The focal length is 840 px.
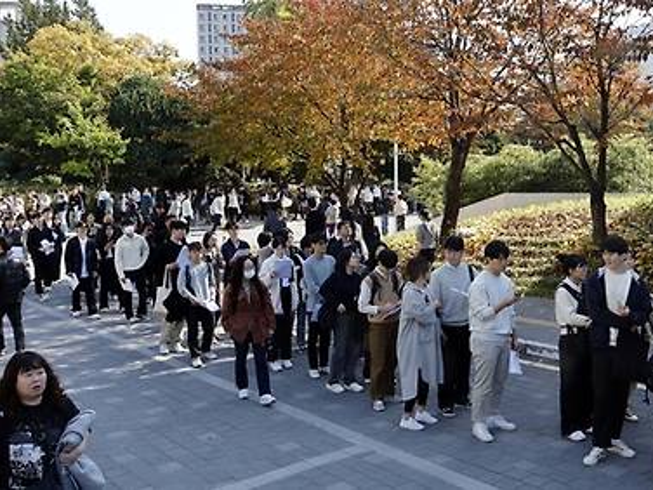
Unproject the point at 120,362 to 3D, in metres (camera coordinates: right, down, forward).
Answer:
(-2.70, 1.55, 11.36)

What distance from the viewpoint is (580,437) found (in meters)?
7.41

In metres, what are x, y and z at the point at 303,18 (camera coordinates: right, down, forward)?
(-0.50, -4.98, 18.55)

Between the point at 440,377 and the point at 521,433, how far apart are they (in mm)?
939

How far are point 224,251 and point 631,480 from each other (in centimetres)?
714

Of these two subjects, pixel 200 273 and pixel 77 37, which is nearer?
pixel 200 273

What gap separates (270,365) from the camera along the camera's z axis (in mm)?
10687

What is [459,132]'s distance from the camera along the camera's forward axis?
16067 mm

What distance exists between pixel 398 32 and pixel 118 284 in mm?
6724

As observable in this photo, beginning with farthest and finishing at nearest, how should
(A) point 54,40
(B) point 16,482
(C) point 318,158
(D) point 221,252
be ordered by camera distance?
(A) point 54,40
(C) point 318,158
(D) point 221,252
(B) point 16,482

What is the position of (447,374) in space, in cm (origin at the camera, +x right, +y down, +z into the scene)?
(123, 132, 845)

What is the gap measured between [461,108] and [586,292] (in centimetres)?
996

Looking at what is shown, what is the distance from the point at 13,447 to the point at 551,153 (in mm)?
24624

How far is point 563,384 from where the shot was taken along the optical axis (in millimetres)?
7467

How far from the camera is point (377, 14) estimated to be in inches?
619

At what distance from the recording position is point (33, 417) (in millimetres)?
4330

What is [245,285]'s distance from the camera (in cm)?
894

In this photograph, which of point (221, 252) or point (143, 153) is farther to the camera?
point (143, 153)

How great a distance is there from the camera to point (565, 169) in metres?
26.0

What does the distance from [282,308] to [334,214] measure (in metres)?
12.5

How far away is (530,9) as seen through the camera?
13.8 m

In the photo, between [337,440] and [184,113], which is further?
[184,113]

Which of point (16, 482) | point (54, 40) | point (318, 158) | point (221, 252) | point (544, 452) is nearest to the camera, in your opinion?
point (16, 482)
